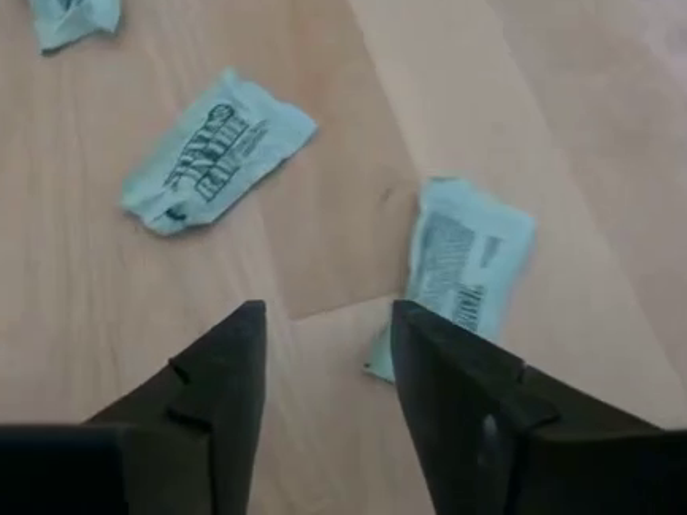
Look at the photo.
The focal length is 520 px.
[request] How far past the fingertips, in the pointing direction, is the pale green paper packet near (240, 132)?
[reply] 0.062 metres.
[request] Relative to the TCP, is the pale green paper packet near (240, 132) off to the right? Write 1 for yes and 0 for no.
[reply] 0
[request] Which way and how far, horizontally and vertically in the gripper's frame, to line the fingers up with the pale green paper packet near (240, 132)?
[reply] 0.022 metres to the left, 0.030 metres up.
